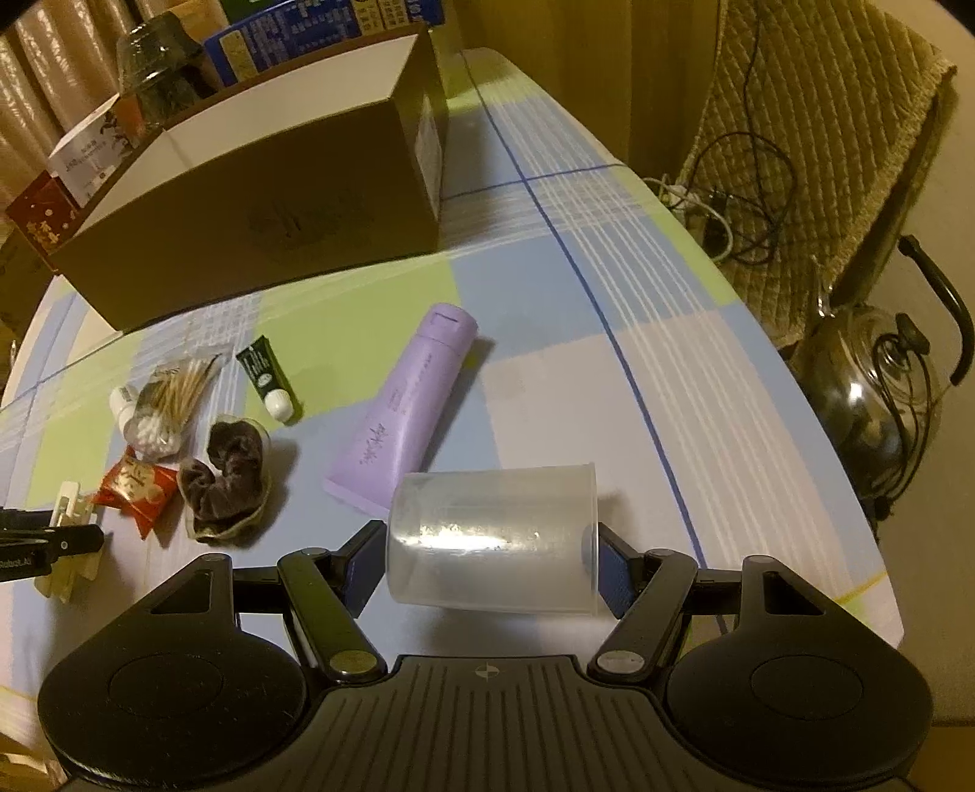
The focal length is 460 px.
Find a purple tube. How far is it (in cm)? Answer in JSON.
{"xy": [387, 449], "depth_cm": 20.8}
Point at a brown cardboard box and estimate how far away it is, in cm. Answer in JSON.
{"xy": [309, 169], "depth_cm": 22.6}
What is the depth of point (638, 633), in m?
0.07
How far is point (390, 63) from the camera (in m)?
0.34
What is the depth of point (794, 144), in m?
0.47
